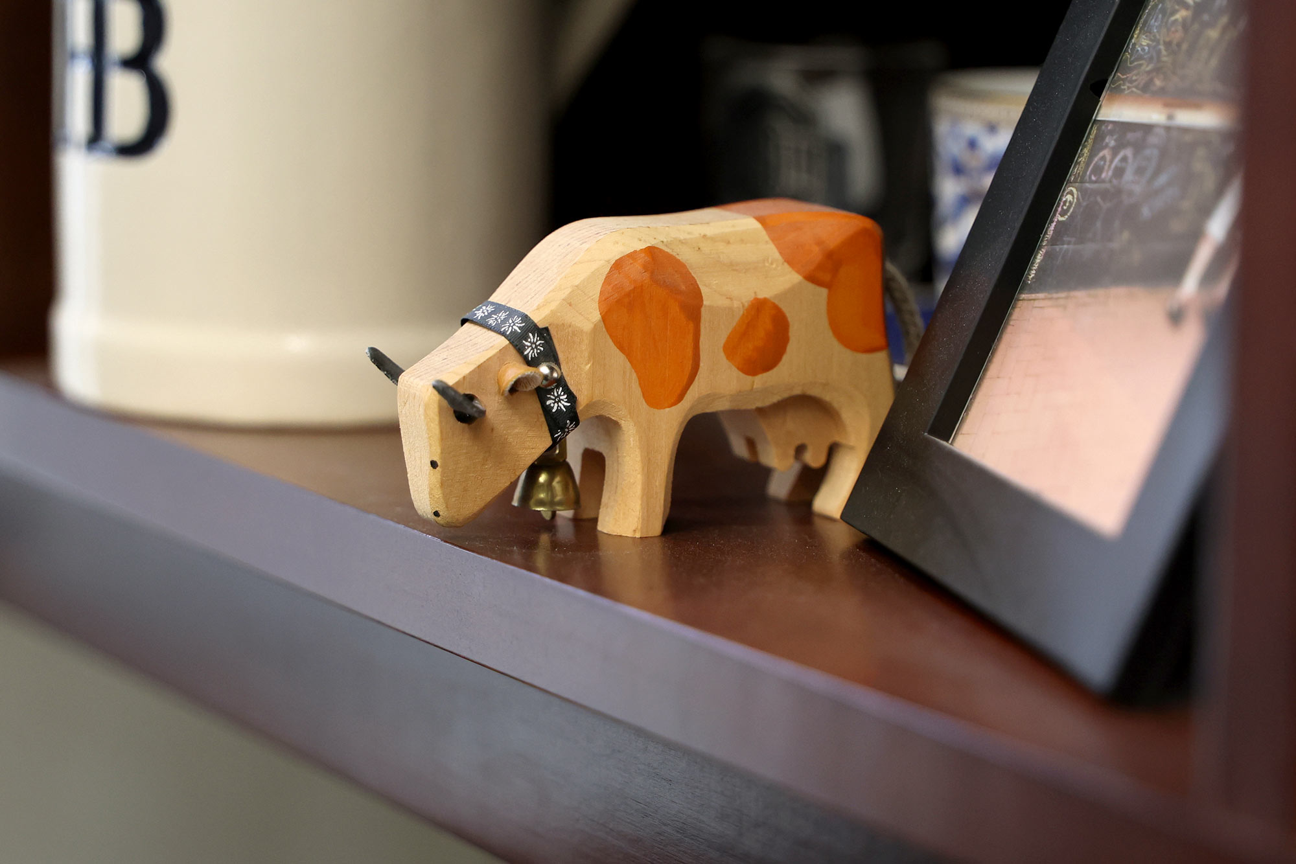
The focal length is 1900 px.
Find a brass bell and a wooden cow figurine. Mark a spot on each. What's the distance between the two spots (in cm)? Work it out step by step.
Brass bell: at (548, 483), depth ≈ 39.1 cm
Wooden cow figurine: at (666, 359), depth ≈ 38.4 cm
Offset in the image plane ≈ 3.5 cm
Depth offset = 39.1 - 38.4 = 0.7 cm
Distance = sqrt(offset in the image plane^2 + depth offset^2) = sqrt(3.5^2 + 0.7^2) = 3.6 cm
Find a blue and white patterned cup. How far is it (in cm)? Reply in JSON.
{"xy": [969, 149], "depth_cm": 50.5}
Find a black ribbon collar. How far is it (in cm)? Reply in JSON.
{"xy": [532, 356], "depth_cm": 36.8}
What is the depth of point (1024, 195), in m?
0.37
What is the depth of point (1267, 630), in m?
0.27
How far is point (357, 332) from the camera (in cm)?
47.4
